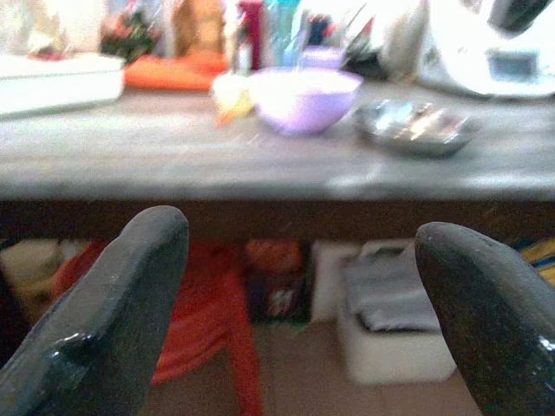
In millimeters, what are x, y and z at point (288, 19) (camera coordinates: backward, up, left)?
(-617, 333, -13)

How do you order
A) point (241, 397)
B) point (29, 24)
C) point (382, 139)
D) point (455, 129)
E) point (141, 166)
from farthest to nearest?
1. point (29, 24)
2. point (241, 397)
3. point (455, 129)
4. point (382, 139)
5. point (141, 166)

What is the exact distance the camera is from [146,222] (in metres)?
0.084

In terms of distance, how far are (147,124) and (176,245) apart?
0.442 metres

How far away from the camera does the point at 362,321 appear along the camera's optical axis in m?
0.832

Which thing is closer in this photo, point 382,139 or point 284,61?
point 382,139

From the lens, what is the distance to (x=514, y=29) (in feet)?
2.320

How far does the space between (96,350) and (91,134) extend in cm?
45.0

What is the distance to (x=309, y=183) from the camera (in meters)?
0.338

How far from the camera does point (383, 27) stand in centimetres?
85.3

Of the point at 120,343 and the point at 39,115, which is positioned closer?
the point at 120,343

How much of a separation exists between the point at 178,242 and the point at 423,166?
1.132 ft

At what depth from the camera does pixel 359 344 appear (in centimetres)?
85.9

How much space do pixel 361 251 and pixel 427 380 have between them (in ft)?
1.275

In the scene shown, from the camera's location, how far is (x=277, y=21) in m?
0.623

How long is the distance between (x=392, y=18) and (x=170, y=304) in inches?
37.61

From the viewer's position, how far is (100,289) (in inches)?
2.43

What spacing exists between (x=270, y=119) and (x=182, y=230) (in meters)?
0.370

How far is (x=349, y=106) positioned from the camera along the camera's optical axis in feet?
1.456

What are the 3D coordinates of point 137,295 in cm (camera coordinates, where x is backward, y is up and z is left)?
(-6.6, -1.6, 2.7)

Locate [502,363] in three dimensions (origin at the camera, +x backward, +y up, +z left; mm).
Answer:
(-65, -29, -41)

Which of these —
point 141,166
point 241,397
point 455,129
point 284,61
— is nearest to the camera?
point 141,166

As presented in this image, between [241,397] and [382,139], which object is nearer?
[382,139]
